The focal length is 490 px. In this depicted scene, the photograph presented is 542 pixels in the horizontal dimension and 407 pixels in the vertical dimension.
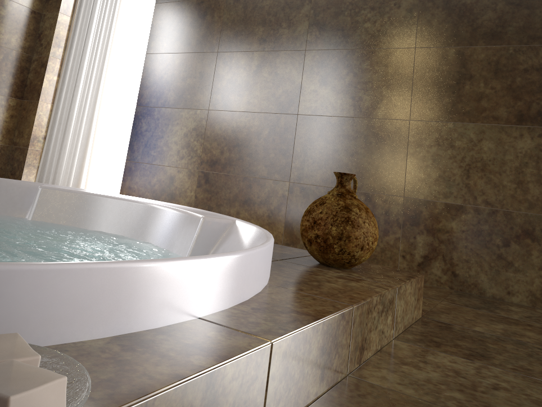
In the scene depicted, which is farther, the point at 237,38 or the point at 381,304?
the point at 237,38

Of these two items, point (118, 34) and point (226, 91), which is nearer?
point (226, 91)

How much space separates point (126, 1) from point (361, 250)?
336 centimetres

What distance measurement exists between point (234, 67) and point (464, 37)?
1267 mm

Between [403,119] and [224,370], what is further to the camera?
[403,119]

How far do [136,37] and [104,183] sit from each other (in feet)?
4.05

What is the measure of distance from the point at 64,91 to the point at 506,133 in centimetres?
285

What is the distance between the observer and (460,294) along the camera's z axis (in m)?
2.11

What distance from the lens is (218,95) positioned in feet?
9.19

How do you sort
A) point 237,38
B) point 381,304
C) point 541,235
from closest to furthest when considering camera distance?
point 381,304 < point 541,235 < point 237,38

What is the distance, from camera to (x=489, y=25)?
2108 millimetres

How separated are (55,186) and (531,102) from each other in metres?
2.01

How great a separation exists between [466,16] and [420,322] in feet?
4.69

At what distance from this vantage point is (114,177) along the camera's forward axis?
397 cm

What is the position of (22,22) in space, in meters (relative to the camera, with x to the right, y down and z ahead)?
(-1.92, -1.37, 3.52)

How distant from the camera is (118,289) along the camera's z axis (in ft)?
2.09

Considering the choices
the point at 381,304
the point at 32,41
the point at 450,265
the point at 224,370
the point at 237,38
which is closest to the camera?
the point at 224,370

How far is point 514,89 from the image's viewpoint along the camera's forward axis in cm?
207

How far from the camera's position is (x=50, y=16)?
360 centimetres

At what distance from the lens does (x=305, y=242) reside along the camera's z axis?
4.81 ft

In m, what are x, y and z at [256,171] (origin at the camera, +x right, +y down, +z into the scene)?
(-0.08, -0.17, 2.66)

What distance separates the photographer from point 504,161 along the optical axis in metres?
2.09

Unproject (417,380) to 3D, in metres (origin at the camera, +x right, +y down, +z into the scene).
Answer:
(0.28, 0.33, 1.04)
